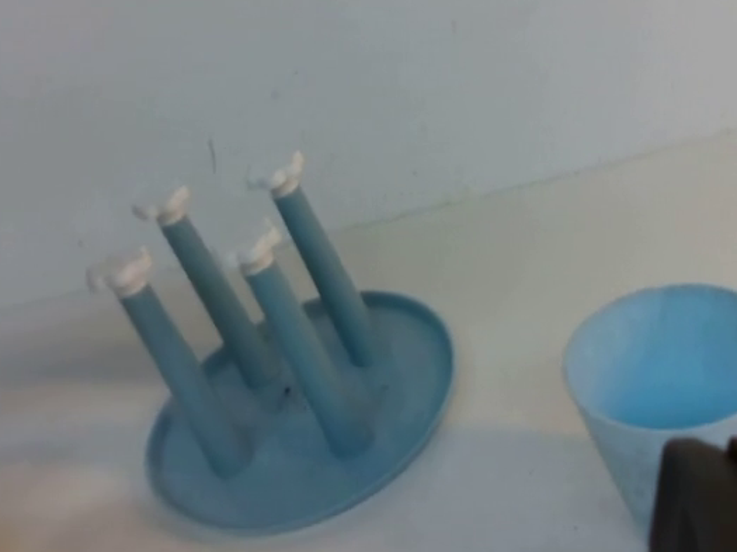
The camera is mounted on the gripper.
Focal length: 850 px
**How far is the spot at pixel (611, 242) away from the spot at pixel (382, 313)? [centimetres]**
~14.8 cm

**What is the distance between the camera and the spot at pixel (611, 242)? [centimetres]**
Roughly 52.1 cm from the viewpoint.

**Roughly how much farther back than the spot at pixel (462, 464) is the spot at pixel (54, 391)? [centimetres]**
The spot at pixel (54, 391) is 19.6 cm farther back.

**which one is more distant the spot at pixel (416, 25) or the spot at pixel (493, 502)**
The spot at pixel (416, 25) is deeper.

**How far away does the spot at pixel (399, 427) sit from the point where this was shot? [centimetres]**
It's roughly 44.9 cm from the lens.

